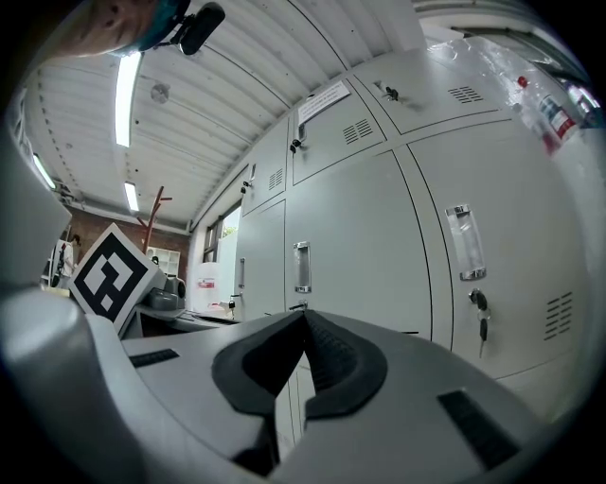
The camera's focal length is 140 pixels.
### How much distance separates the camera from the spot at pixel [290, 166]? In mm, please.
424 mm

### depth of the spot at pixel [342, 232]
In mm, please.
269 mm

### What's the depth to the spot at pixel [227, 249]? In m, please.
2.419 m

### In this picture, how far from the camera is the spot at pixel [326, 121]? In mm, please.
364 mm

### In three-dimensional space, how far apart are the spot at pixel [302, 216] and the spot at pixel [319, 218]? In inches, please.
2.1 in

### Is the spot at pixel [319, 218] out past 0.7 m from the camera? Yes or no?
no

